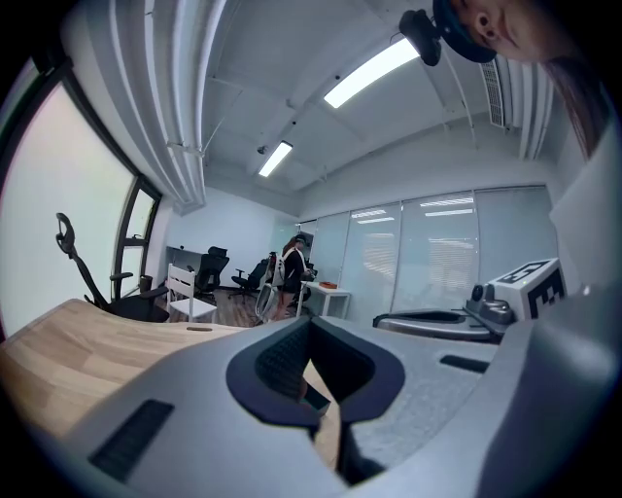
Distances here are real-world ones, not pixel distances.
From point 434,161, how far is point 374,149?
47.03 inches

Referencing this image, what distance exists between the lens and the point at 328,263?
333.1cm

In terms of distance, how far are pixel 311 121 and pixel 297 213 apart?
2948mm

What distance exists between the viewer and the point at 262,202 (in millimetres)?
4095

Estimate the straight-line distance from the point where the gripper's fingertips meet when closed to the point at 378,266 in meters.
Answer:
2.53

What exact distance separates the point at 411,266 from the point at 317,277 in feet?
7.08

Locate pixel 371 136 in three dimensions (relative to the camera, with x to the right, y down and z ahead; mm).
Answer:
(1122, -2030, 2215)

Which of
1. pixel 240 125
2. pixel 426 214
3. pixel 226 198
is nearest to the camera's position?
pixel 426 214

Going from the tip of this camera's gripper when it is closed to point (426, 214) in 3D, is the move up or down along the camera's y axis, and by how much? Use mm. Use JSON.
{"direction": "up", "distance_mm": 544}

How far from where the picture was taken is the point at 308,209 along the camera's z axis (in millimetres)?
4420

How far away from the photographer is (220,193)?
3.36 meters

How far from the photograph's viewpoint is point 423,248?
1.83 m

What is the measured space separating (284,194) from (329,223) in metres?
1.95

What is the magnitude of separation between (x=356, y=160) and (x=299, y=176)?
1.61 m

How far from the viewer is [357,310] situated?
2469 millimetres

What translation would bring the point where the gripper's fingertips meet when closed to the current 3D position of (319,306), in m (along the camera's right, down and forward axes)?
(0.185, 1.340, 3.117)

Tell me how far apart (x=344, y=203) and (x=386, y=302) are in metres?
2.27

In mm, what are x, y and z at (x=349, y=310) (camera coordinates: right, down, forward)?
(727, 1215, 2588)

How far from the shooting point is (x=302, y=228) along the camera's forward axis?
4572 millimetres

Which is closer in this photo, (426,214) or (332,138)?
(426,214)

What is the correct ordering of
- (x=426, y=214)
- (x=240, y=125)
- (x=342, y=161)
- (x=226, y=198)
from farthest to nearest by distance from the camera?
(x=226, y=198) → (x=342, y=161) → (x=240, y=125) → (x=426, y=214)

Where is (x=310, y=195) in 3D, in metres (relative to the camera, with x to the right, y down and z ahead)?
(-0.012, -1.641, 4.501)

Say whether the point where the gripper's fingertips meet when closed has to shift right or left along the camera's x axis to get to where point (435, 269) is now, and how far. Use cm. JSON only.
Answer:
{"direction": "right", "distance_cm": 171.1}

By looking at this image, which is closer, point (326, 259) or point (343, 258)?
point (343, 258)

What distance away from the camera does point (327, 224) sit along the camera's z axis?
12.027 feet

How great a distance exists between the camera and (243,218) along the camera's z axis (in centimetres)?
376.4
